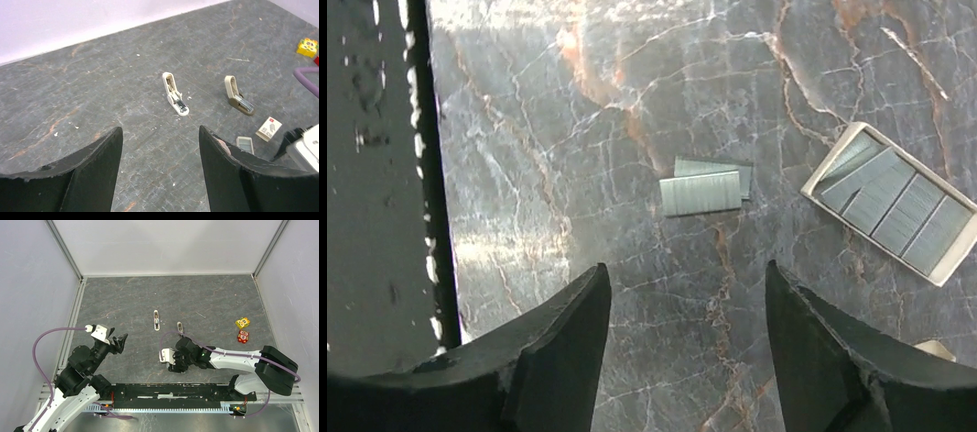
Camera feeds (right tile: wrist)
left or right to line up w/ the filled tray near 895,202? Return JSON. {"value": "right"}
